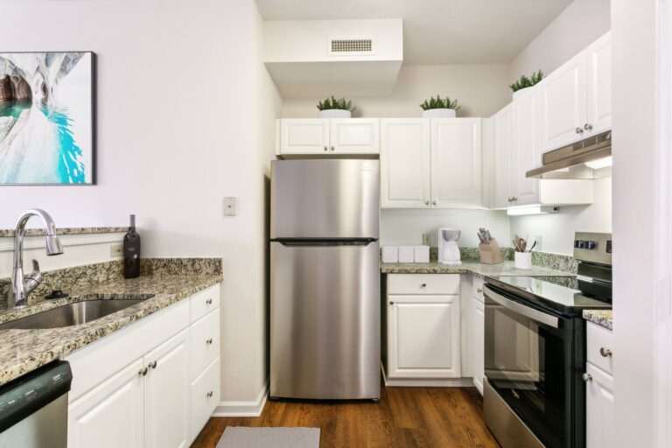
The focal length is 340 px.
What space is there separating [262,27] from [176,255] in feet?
5.45

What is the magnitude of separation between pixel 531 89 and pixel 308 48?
60.0 inches

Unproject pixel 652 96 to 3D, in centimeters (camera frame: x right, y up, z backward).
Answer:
(67, 27, -72)

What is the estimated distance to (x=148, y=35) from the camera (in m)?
2.11

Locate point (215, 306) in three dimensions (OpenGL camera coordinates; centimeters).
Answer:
(-71, -49, -202)

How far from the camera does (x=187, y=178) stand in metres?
2.11

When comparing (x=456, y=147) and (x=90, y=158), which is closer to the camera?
(x=90, y=158)

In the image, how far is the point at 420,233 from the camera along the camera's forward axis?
3.05 meters

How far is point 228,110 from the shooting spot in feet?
6.94

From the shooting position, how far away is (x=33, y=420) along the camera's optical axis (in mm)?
786

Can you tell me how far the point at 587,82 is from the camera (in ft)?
5.56

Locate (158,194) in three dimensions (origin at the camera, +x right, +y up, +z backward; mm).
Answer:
(-1103, 182, -2113)

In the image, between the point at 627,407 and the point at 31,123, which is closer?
the point at 627,407

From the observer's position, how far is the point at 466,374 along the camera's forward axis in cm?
238

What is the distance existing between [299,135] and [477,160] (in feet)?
4.76

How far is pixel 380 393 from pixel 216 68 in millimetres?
2372

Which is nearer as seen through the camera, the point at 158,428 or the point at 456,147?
the point at 158,428

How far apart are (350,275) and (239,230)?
76 cm

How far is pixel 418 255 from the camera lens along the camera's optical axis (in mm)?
2717

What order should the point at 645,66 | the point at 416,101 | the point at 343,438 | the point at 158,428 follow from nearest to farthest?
the point at 645,66 < the point at 158,428 < the point at 343,438 < the point at 416,101

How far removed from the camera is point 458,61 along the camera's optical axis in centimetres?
301

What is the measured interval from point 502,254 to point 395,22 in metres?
2.07

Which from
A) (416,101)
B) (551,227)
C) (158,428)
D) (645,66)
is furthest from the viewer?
(416,101)
